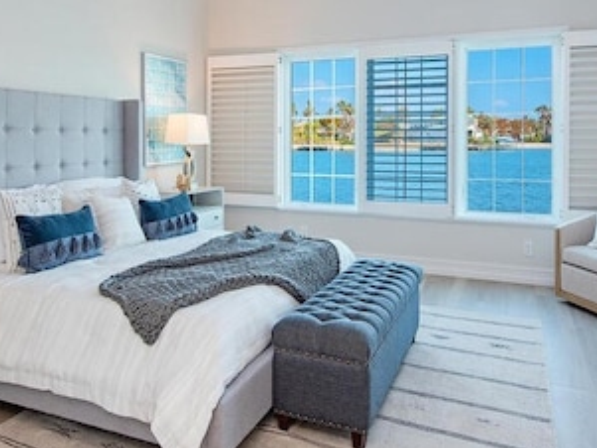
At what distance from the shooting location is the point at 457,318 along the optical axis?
4151mm

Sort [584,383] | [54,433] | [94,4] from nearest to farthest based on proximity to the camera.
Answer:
[54,433]
[584,383]
[94,4]

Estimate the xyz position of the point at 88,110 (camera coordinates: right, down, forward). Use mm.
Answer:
(-1672, -915, 4129)

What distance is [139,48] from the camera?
4777 mm

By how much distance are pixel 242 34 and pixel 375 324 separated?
412 centimetres

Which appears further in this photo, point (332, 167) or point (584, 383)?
point (332, 167)

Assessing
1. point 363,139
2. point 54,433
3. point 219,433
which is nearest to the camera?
point 219,433

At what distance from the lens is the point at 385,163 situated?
542 cm

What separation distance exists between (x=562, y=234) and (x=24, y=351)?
3.97 metres

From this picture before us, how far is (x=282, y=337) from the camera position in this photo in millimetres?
2504

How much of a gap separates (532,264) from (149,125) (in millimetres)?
3698

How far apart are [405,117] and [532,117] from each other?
1.13 meters

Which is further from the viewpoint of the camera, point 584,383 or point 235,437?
point 584,383

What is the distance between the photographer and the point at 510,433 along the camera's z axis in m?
2.68

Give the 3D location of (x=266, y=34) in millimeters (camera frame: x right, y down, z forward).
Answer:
(-349, -2053, 5583)

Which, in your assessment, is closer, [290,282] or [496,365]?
[290,282]

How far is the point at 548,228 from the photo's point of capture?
194 inches

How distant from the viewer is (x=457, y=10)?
4.89 meters

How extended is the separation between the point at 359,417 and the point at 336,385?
0.16 meters

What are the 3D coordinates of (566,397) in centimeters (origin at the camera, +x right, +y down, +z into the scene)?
(136, 86, 303)

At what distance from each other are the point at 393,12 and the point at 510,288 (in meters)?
2.75

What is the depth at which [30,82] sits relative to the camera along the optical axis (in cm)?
372

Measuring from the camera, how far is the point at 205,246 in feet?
11.1
